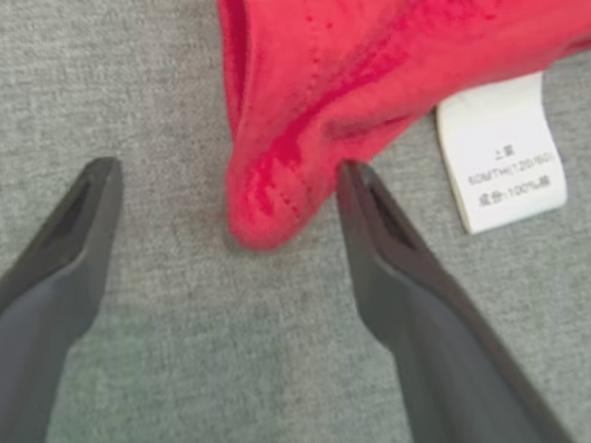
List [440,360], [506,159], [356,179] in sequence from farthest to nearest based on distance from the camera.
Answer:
1. [506,159]
2. [356,179]
3. [440,360]

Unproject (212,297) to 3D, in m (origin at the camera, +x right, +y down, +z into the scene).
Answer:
(-0.016, 0.015, 0.106)

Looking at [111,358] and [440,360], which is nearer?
[440,360]

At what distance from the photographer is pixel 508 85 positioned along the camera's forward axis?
12.8 cm

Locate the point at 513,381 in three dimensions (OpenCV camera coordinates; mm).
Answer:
(25, 18, 71)

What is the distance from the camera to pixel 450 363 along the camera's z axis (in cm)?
7.3

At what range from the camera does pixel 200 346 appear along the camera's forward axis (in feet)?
0.35

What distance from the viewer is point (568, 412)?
0.431 feet

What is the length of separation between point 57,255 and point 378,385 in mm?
71

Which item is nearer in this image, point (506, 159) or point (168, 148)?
point (168, 148)

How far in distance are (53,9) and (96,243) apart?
5.1 cm

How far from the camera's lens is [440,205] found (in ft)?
0.40

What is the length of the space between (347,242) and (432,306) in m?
0.02

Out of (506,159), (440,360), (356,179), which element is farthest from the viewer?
(506,159)

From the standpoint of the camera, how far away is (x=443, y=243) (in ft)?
0.40

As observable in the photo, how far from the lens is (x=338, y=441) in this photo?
0.375 ft

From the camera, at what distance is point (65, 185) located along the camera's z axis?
98mm

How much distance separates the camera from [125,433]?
101 mm

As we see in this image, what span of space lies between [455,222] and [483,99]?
0.093 ft

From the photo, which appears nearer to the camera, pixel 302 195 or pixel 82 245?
pixel 82 245

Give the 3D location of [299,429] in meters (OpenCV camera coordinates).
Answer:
(0.000, 0.040, 0.112)

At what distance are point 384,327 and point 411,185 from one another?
0.139 feet

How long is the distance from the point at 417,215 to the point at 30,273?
7.9cm
